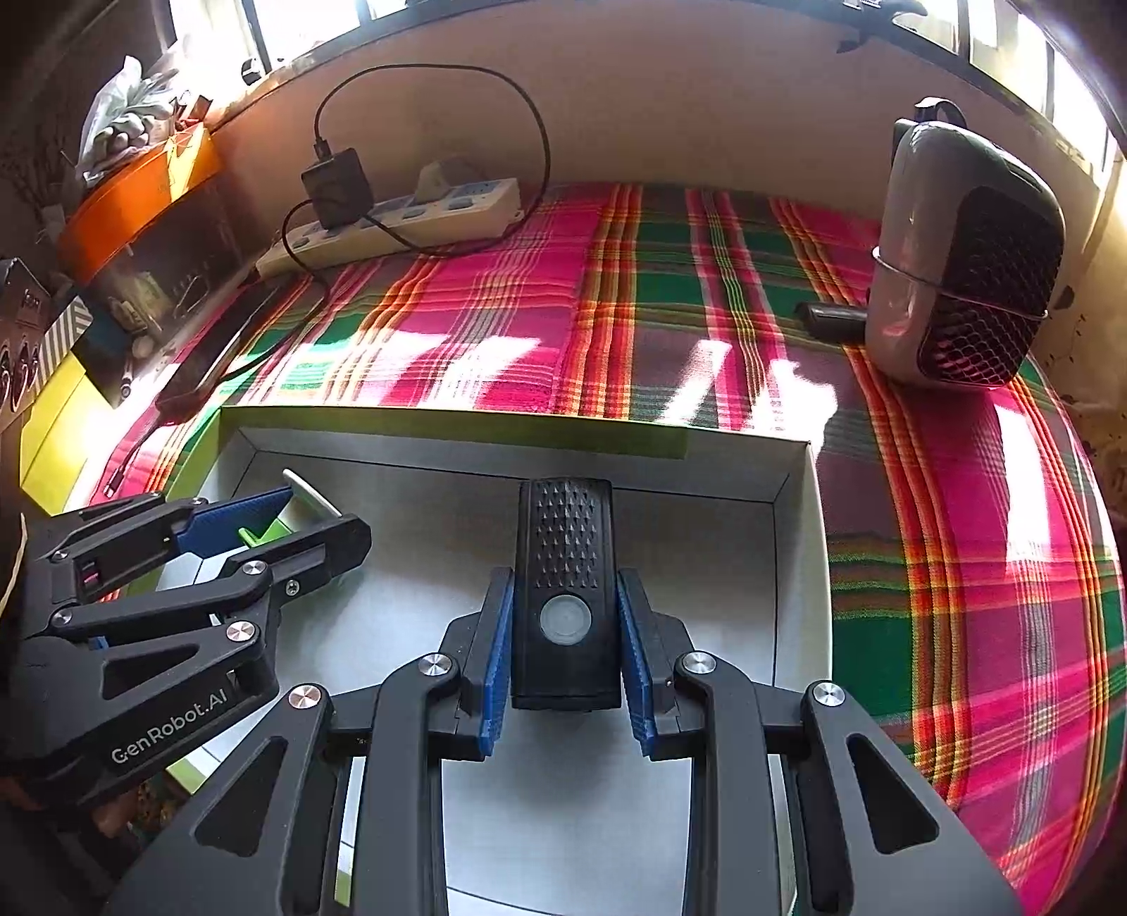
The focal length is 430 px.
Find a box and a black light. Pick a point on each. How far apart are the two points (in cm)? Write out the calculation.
Box: at (451, 430), depth ≈ 13.9 cm
Black light: at (565, 564), depth ≈ 11.2 cm
Difference across the image ≈ 5.3 cm
Depth difference = 13.9 - 11.2 = 2.7 cm
Total distance = sqrt(difference across the image^2 + depth difference^2) = sqrt(5.3^2 + 2.7^2) = 5.9 cm
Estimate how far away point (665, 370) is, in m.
0.182
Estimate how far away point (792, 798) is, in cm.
5.5
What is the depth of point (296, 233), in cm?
32.9
